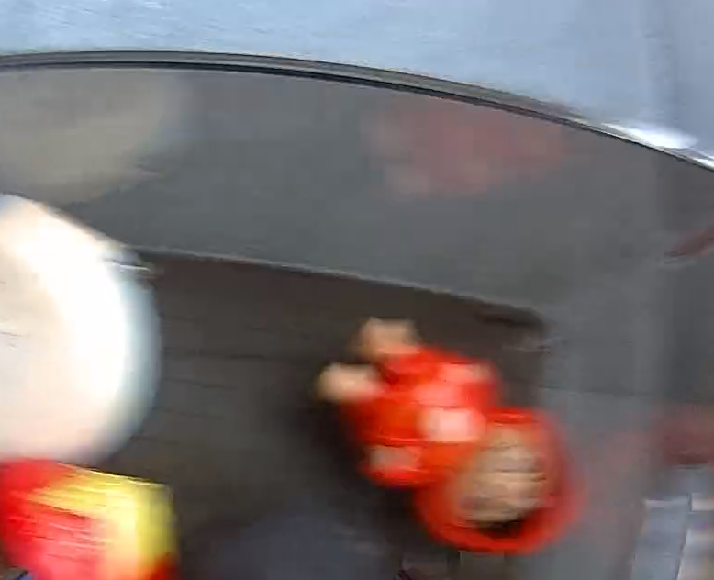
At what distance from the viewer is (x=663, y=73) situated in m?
0.288

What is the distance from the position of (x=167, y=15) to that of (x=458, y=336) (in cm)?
18.9

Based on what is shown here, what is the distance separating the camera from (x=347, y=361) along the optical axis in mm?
260

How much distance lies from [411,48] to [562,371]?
0.481 ft

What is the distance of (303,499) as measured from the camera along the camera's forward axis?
0.820 feet

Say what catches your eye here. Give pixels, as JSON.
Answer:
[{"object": "round white pouch", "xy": [12, 335]}, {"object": "knitted red-capped doll", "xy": [442, 427]}]

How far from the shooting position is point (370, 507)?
0.250 meters

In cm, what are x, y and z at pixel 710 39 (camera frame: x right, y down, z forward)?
(17.9, -13.0, 29.1)

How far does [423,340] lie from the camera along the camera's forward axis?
0.868ft

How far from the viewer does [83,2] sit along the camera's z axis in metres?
0.289

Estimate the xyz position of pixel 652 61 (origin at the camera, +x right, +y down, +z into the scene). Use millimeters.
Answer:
(142, -111, 289)

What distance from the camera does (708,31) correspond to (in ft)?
0.958

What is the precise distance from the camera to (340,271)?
26.4cm
